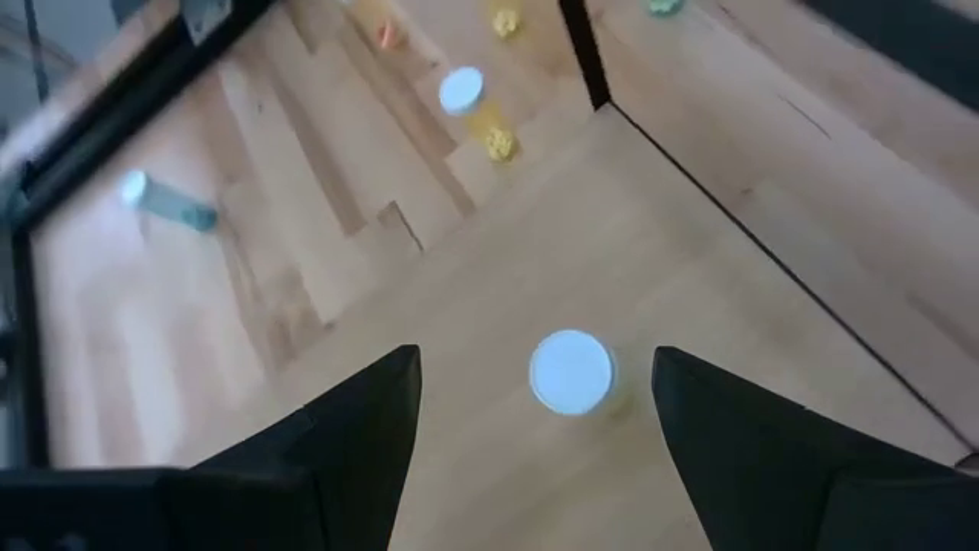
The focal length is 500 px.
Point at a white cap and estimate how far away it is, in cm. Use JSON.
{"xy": [574, 372], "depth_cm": 15.1}
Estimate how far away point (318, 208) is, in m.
0.37
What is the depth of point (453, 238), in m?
0.26
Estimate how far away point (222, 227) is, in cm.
40.1
